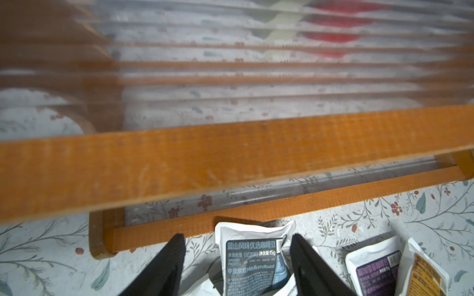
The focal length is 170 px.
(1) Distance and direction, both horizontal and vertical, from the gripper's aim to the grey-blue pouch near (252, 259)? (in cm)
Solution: 1.7 cm right, 8.9 cm down
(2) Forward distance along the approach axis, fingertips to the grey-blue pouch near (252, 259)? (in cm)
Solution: ~4.3 cm
